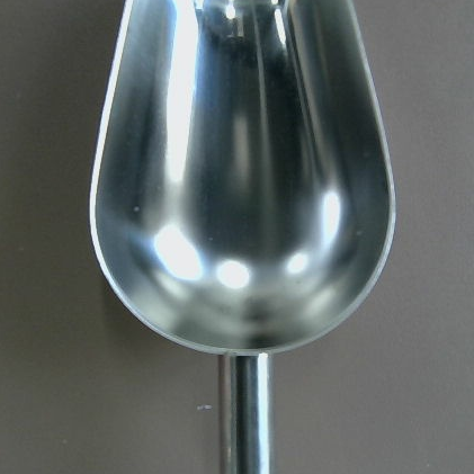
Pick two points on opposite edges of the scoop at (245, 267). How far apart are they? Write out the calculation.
Real size: about 9.4 cm
Edges: (101, 267), (381, 267)
Apparent size = 381 - 101 = 280 px
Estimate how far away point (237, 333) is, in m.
0.18
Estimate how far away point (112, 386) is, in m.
0.22
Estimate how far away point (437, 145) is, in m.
0.21
